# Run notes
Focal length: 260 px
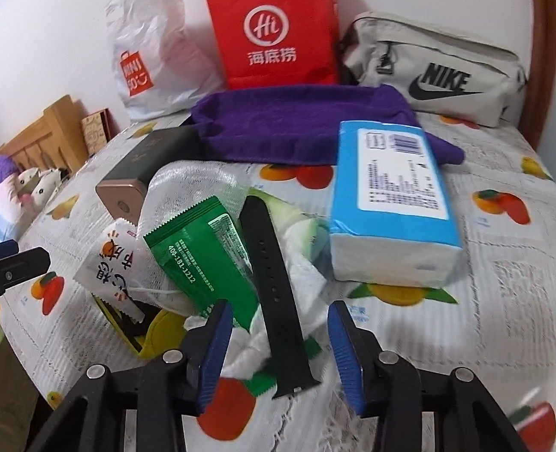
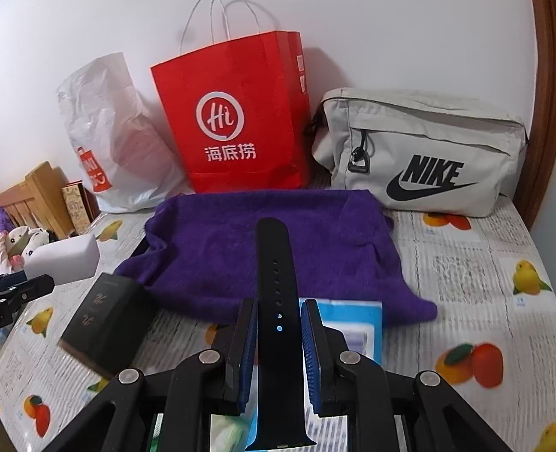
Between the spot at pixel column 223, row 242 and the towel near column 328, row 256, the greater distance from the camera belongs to the spot at pixel column 223, row 242.
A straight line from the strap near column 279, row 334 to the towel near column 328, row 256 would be 9 inches long.
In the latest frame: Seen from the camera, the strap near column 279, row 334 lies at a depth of 4 inches.
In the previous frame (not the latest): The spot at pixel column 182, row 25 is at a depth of 16 inches.
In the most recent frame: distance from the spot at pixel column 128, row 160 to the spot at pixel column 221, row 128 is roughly 7 inches
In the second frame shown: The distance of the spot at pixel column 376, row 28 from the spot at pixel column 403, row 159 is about 10 inches.
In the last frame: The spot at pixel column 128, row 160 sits 16 inches from the camera.
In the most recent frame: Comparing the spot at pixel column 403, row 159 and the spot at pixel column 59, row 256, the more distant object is the spot at pixel column 403, row 159.
